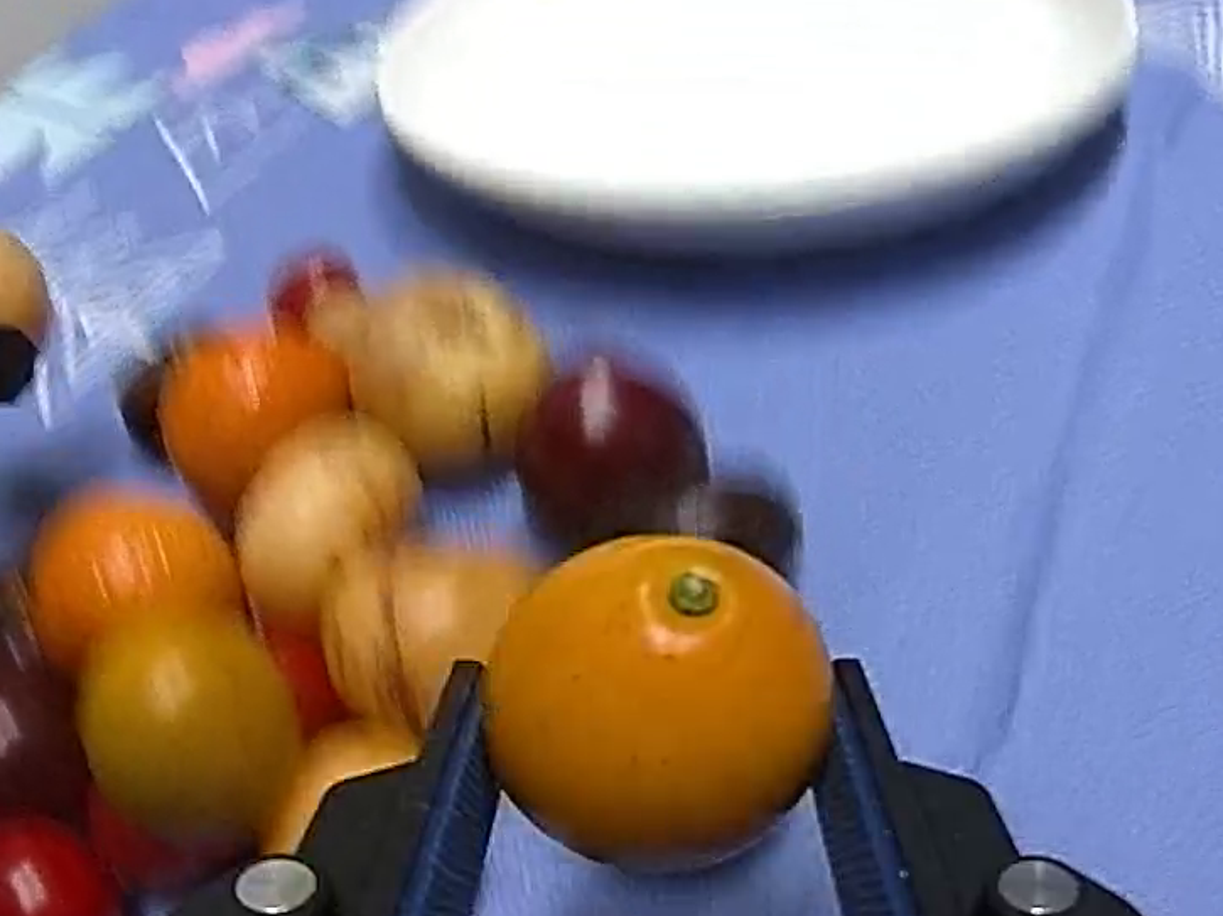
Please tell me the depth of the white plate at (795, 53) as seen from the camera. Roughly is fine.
Around 35 cm
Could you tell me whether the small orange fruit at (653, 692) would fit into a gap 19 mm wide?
No
